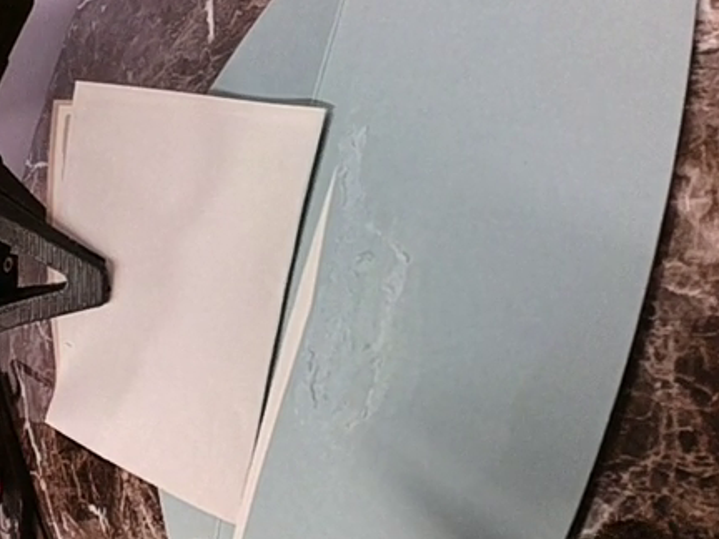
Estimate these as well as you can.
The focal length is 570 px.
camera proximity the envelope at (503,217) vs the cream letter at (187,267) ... the envelope
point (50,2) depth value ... 19.0 in
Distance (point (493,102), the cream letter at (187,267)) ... 4.2 in
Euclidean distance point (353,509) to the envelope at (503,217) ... 3.1 in
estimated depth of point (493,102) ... 4.7 in
